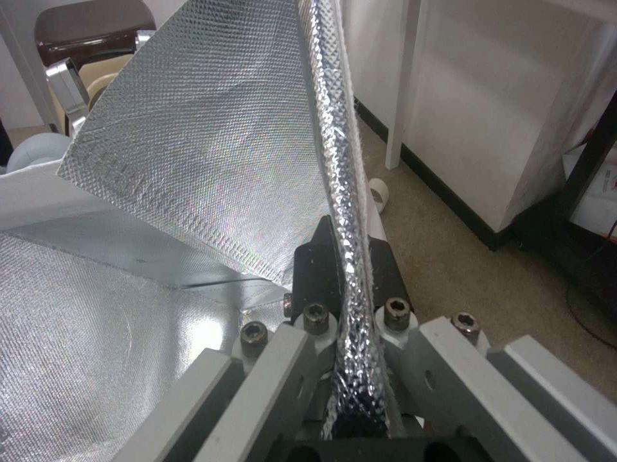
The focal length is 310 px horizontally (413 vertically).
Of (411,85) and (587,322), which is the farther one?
(411,85)

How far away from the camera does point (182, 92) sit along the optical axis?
0.460ft

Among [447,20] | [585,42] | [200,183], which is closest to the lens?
[200,183]

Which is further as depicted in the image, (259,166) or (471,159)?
(471,159)

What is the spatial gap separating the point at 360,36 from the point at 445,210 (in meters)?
0.65

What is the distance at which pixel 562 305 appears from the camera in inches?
33.91

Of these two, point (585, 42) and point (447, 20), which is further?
point (447, 20)

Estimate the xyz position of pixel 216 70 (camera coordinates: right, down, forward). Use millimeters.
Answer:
(-42, -55, 141)

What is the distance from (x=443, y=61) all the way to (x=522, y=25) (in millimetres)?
243

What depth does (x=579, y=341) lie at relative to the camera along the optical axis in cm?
80.6

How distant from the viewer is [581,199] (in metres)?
0.84

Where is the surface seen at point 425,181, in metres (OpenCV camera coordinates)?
(0.438, -0.144, 1.176)

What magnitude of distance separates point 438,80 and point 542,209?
0.44m

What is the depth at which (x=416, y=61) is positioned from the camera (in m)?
1.07

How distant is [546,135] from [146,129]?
94.4 centimetres

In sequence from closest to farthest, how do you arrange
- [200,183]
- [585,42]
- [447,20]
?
1. [200,183]
2. [585,42]
3. [447,20]

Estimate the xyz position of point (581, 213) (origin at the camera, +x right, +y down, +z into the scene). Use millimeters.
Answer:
(759, -41, 862)

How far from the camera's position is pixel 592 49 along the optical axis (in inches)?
26.64

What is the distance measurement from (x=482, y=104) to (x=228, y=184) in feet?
3.10

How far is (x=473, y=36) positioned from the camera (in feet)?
2.84

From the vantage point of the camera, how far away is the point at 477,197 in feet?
3.25

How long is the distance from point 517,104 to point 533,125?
59mm

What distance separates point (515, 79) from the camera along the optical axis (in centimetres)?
79.7
